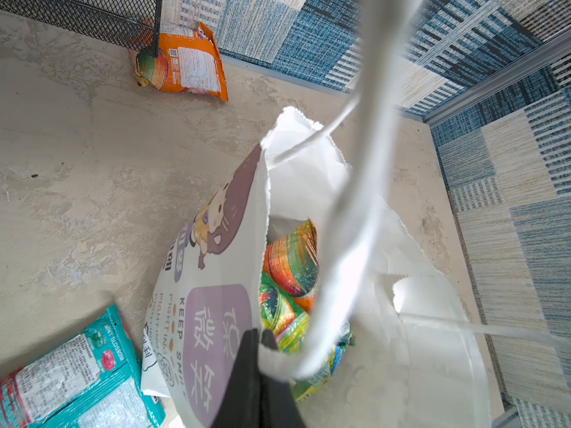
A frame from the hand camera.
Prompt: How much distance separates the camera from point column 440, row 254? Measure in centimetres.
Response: approximately 64.6 centimeters

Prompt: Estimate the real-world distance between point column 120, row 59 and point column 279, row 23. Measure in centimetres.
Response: approximately 28.4 centimeters

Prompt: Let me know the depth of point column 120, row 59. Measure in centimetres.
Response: approximately 33.9 centimeters

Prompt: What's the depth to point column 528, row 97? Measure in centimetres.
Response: approximately 63.7 centimeters

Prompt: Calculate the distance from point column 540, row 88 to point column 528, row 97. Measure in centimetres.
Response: approximately 2.2 centimeters

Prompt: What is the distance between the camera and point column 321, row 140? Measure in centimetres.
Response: approximately 14.1 centimeters

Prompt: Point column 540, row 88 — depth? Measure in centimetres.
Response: approximately 62.2 centimeters

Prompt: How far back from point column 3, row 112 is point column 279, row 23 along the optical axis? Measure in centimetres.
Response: approximately 18.6 centimeters

